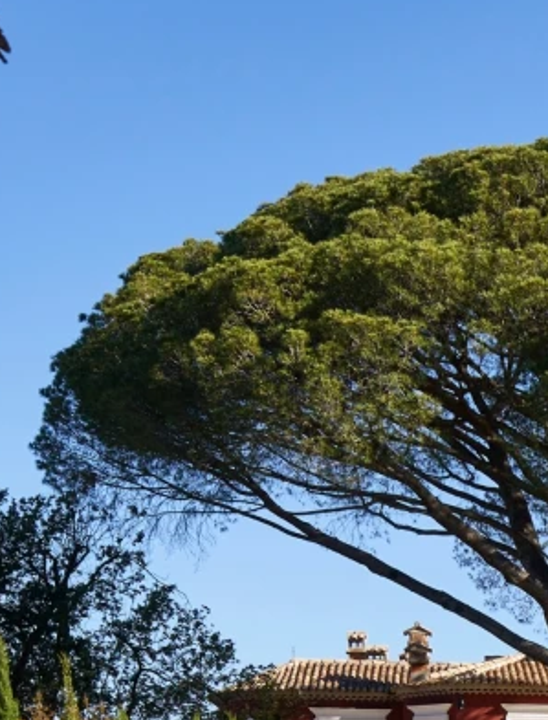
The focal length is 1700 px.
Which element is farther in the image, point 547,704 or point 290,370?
point 547,704

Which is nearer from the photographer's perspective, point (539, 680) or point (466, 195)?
point (466, 195)

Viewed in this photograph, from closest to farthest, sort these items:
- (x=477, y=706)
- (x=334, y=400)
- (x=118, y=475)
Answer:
(x=334, y=400)
(x=118, y=475)
(x=477, y=706)

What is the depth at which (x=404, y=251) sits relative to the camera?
61.1 feet

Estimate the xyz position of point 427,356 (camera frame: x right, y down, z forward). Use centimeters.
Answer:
(171, -4, 1917)

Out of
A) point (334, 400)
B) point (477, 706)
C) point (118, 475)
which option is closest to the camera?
point (334, 400)

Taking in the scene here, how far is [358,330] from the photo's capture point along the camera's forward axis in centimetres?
1847

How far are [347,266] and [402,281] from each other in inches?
27.6

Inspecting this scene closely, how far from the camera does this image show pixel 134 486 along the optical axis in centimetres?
2233

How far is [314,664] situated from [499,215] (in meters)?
13.8

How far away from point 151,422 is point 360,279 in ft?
11.4

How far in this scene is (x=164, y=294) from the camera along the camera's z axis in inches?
836

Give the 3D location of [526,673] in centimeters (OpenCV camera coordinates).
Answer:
(425, 528, 2889)

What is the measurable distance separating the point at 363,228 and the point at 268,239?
160cm

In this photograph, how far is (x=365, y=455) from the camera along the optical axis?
19060 millimetres

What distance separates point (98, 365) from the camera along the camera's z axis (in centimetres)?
2139

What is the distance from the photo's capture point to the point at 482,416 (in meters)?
19.9

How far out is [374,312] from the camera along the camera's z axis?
1905 centimetres

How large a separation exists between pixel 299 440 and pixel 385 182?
340 cm

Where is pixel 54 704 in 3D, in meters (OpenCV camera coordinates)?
(-3.85, 6.04, 29.58)

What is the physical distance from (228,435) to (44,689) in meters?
11.3

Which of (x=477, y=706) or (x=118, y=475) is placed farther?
(x=477, y=706)

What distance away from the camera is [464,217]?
1940 centimetres
